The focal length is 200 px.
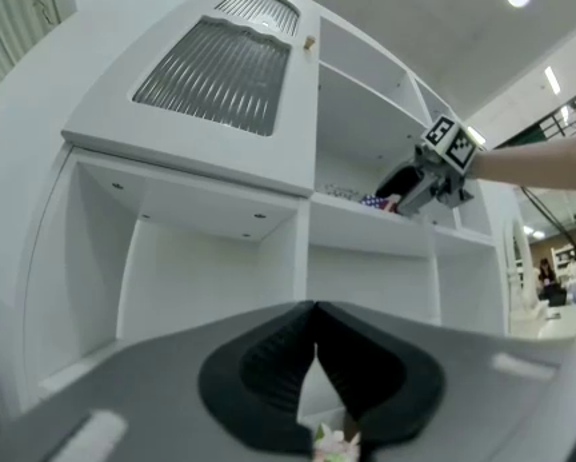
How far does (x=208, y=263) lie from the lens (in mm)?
422

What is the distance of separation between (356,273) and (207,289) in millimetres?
388

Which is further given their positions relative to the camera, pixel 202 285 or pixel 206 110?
pixel 202 285

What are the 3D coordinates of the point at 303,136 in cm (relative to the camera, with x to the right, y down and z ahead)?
(1.9, -12.3, 24.5)

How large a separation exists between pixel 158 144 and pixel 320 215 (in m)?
0.230

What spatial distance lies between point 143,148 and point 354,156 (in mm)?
606

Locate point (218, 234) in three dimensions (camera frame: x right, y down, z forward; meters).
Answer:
(-0.143, 0.009, 0.408)

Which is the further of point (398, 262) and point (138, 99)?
point (398, 262)

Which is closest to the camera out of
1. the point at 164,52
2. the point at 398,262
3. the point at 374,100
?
the point at 164,52

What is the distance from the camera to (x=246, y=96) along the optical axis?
0.774 ft

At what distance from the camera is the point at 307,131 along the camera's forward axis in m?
0.249

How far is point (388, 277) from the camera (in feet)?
1.944

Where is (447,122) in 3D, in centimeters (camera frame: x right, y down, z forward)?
(26.0, -17.3, 23.9)

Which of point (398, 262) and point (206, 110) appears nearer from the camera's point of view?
point (206, 110)

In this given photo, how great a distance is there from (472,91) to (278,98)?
5.815 metres

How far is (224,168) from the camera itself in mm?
200

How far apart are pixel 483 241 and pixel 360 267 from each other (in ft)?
1.247

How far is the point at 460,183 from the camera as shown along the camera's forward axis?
26.4 cm

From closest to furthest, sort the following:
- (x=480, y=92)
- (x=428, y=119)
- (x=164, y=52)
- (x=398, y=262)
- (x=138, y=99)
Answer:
1. (x=138, y=99)
2. (x=164, y=52)
3. (x=428, y=119)
4. (x=398, y=262)
5. (x=480, y=92)

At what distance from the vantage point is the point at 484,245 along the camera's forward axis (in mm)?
452

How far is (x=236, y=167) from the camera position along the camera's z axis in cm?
20.4

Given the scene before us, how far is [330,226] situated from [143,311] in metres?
0.402

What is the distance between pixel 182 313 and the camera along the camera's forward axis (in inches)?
15.12
